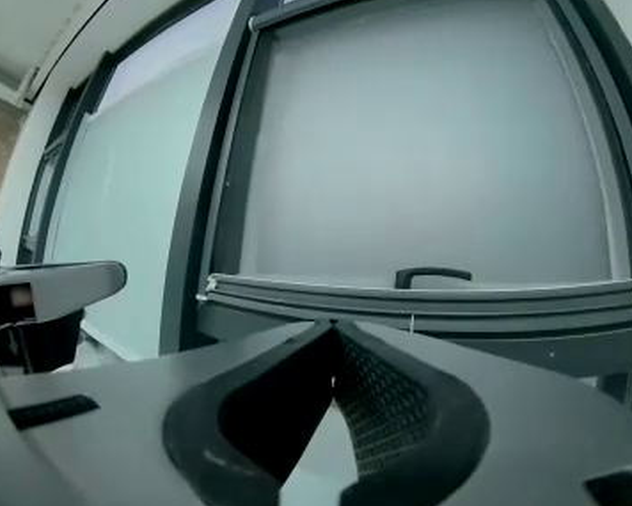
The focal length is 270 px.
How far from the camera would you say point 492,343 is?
34.6cm

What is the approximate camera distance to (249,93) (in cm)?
62.7

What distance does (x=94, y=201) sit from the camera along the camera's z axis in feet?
3.61

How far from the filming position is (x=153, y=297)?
77.2 centimetres

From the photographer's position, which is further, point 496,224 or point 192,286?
point 192,286

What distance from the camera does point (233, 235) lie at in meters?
0.62

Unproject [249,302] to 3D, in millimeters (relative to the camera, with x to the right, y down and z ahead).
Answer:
(-129, 99, 531)

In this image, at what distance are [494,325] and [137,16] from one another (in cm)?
231.2

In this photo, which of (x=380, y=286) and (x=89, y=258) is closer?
(x=380, y=286)

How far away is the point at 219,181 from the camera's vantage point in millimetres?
589

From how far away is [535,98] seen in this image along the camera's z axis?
37.5 cm

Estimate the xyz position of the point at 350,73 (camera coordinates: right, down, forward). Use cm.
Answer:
(8.3, -43.9, 56.1)

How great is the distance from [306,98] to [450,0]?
47.7cm

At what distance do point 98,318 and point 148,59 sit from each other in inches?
56.72

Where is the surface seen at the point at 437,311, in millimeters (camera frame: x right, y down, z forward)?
(180, 94, 391)

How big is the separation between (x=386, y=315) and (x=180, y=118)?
3.112 ft

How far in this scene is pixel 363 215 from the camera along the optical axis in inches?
20.52

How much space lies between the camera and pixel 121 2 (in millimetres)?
1045

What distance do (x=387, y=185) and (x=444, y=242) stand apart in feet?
0.51

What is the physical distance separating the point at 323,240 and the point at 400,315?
21.8cm

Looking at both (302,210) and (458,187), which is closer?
(458,187)
